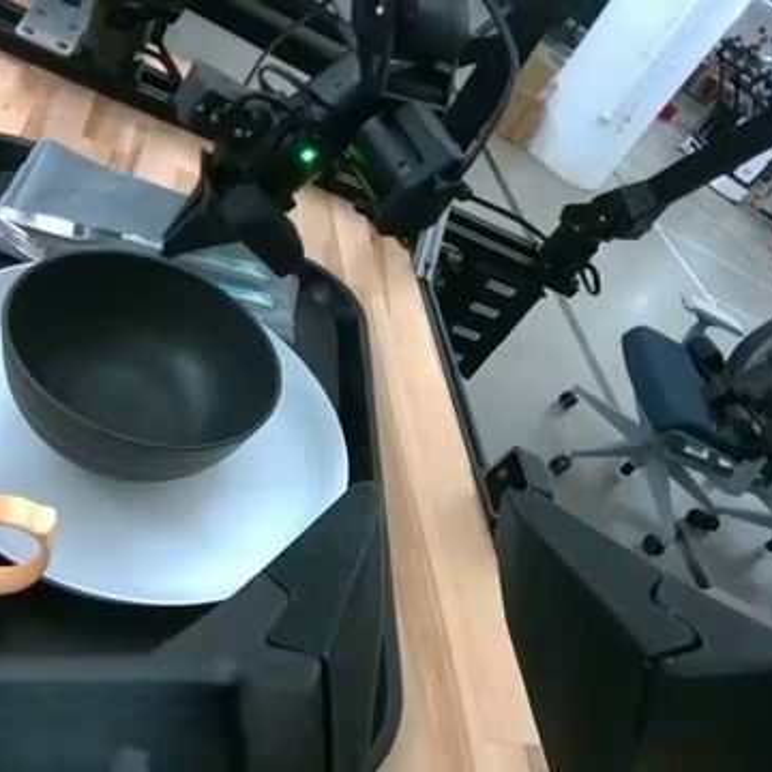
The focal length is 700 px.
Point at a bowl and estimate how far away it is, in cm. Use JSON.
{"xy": [142, 361], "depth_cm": 44.3}
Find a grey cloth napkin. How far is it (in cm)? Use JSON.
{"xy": [65, 185], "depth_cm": 54.0}
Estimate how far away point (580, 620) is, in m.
0.07
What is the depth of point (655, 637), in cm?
6.1
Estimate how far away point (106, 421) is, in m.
0.41
